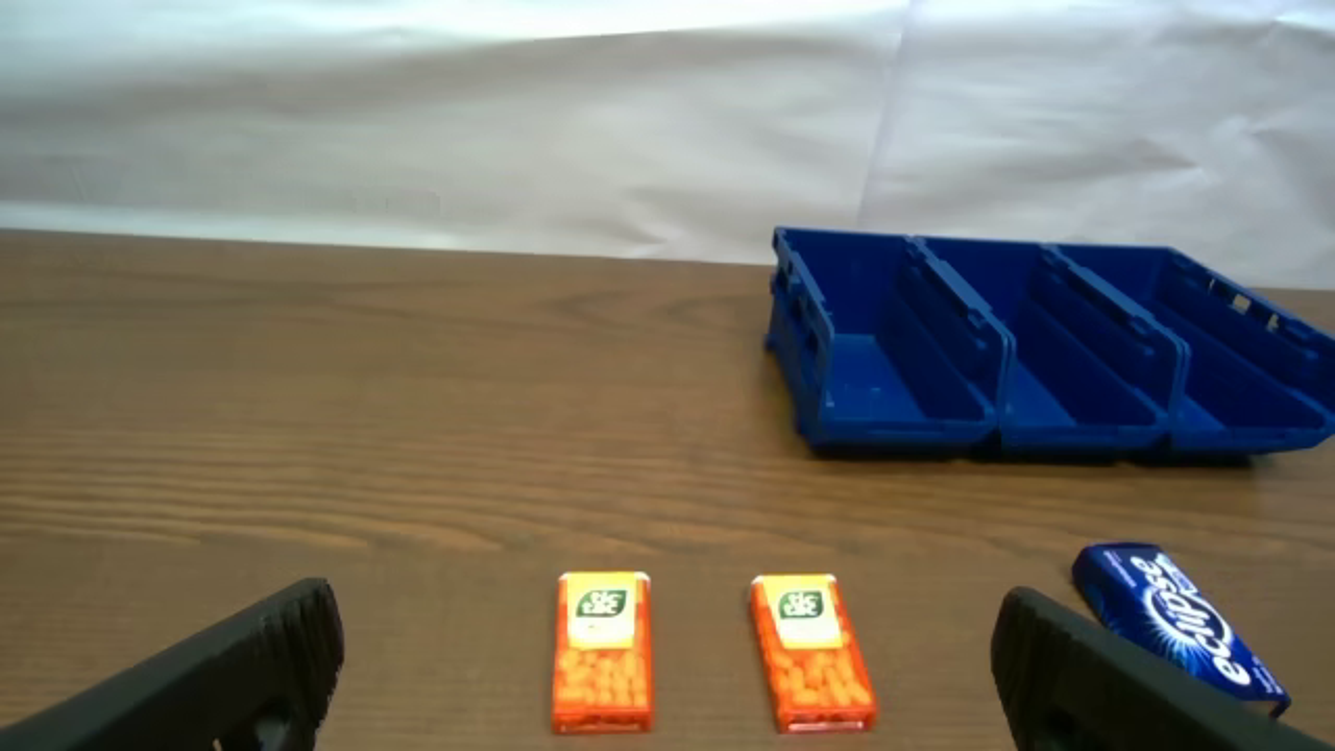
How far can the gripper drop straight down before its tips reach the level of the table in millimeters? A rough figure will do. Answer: 159
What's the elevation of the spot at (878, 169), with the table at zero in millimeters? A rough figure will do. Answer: 94
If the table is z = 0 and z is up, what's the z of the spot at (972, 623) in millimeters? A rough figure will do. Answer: 0
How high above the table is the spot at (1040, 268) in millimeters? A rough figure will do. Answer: 69
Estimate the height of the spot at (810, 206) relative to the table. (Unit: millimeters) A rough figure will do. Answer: 60
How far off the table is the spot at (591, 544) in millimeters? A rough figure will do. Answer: 0
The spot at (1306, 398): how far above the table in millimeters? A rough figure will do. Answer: 50
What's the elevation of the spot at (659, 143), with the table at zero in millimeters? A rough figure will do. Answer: 103
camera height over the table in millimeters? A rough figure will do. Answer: 241
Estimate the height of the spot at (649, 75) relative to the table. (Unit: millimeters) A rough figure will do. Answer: 153
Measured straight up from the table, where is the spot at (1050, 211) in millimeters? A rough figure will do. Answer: 68
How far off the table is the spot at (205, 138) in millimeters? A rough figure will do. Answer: 85
